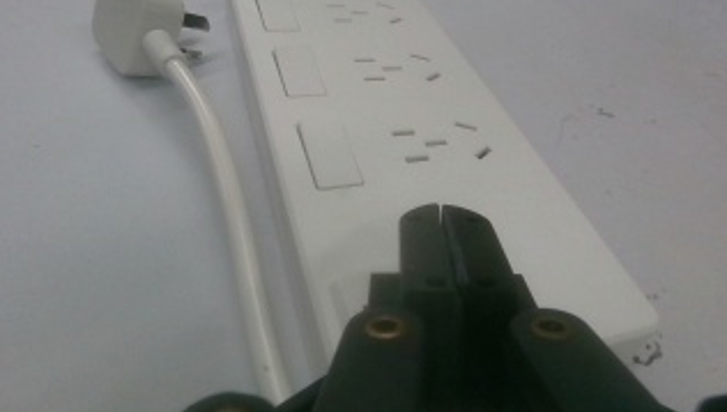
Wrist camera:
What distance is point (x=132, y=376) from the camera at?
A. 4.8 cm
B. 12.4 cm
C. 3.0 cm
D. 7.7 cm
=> B. 12.4 cm
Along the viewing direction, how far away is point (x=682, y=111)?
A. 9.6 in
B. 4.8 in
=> A. 9.6 in
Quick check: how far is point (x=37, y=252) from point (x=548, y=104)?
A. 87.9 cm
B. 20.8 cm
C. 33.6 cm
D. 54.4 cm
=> B. 20.8 cm
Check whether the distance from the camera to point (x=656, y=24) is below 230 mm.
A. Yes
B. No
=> B. No
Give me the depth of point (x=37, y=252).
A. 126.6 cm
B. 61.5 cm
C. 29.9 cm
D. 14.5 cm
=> D. 14.5 cm
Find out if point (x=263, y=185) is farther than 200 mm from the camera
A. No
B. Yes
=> A. No
